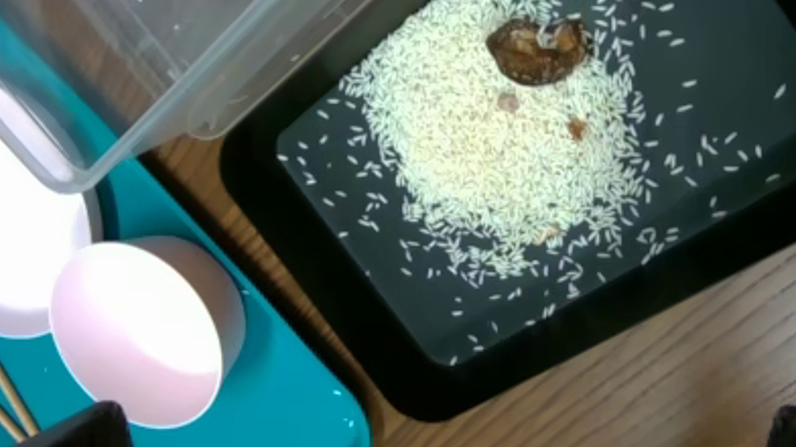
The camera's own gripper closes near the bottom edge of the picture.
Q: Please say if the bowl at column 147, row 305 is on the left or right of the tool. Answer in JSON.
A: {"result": "left"}
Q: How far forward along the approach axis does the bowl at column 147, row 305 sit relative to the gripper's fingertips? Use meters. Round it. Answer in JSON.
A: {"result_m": 0.27}
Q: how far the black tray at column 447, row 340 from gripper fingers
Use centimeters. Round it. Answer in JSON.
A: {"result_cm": 29}
